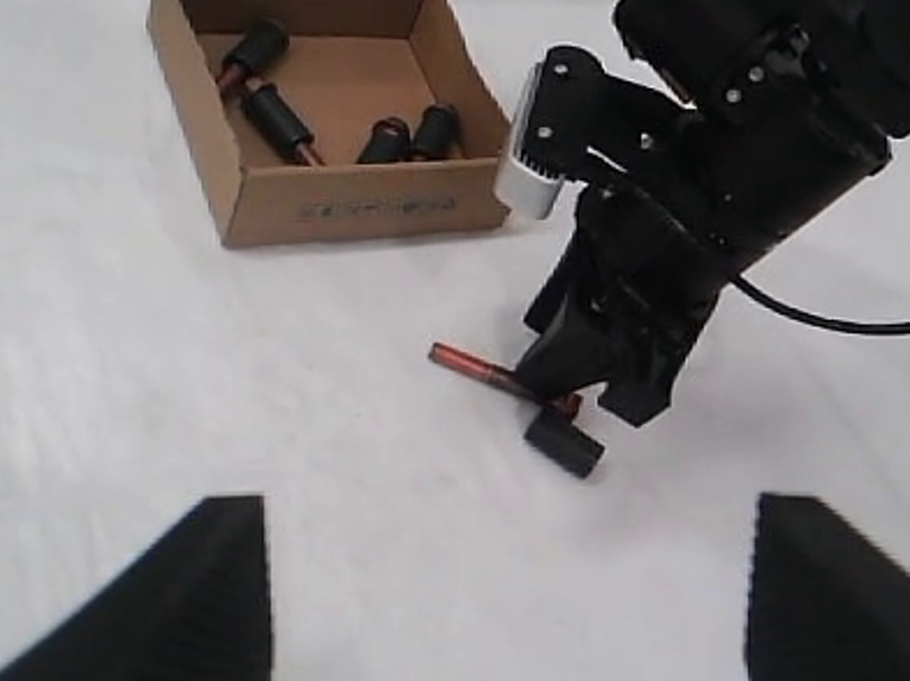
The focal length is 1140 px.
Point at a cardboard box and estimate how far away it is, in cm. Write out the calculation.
Position in the image: (376, 52)
Opposite edges: (175, 100), (480, 79)
Apparent size = √((480 - 175)² + (100 - 79)²) = 306 px
True size ≈ 15.5 cm
Depth = focal length × true size / apparent size = 1140 × 15.5 / 306 = 57.7 cm
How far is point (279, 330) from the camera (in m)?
0.507
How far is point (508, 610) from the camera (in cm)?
46.4
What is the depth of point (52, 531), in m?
0.418
